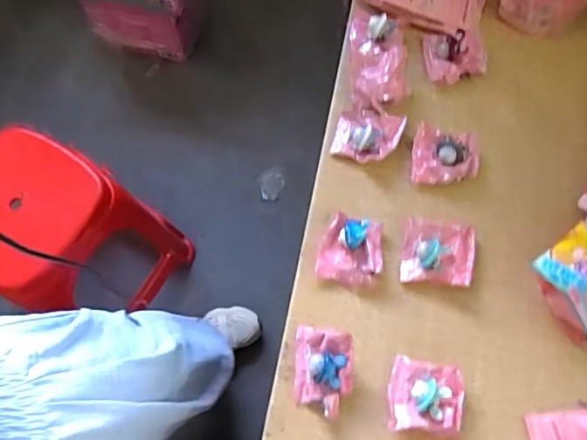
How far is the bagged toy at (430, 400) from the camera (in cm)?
50.7
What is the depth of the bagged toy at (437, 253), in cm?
55.8
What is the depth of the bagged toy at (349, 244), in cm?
56.1
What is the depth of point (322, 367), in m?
0.497
